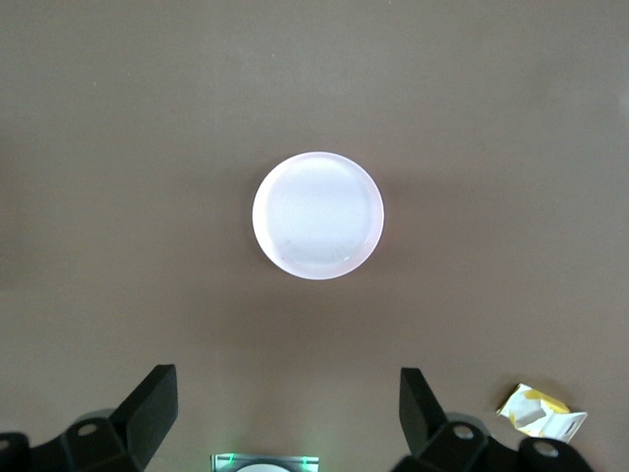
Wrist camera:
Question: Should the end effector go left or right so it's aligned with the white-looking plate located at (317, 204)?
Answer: Right!

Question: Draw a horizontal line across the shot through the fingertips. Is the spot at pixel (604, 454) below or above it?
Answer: In the shot, the spot at pixel (604, 454) is below the fingertips.

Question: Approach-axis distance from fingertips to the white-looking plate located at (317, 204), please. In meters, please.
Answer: The white-looking plate located at (317, 204) is 0.393 meters ahead.

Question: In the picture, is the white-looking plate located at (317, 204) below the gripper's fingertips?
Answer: No.

